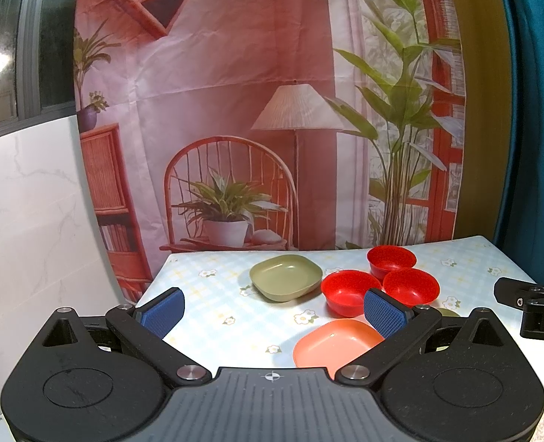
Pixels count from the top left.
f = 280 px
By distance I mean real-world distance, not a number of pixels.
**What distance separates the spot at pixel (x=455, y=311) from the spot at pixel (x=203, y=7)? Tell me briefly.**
Straight line: 91.7 centimeters.

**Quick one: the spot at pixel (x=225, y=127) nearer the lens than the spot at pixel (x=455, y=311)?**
no

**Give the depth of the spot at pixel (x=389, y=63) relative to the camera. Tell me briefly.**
It's 56.5 centimeters away.

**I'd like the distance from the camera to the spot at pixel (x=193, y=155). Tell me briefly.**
Depth: 72.2 centimeters.

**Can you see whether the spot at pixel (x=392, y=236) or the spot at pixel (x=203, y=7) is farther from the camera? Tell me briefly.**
The spot at pixel (x=392, y=236) is more distant.

